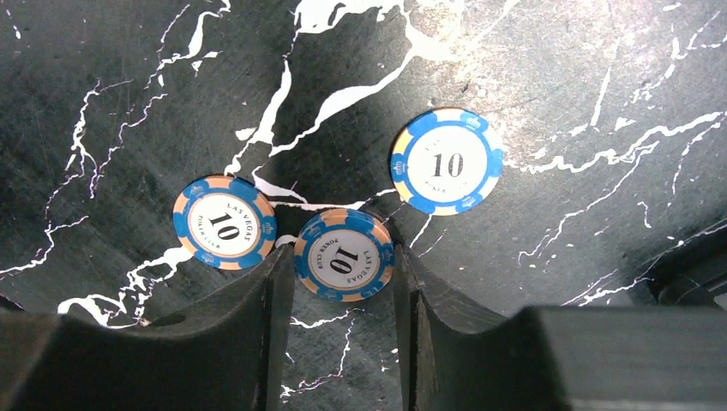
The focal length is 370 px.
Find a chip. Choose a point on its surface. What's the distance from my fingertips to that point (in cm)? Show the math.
Where the fingertips would meet: at (344, 253), depth ≈ 14.9 cm
Chip: at (447, 150), depth ≈ 13.1 cm
Ahead = object depth - fingertip depth = 13.1 - 14.9 = -1.8 cm
Right of the fingertips ≈ 3.7 cm
Down from the fingertips ≈ -3.8 cm
Total distance = √(ahead² + right² + down²) = √((-1.8)² + 3.7² + (-3.8)²) = 5.6 cm
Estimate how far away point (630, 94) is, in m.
0.12
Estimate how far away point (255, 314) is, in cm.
8.3
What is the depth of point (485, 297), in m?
0.16
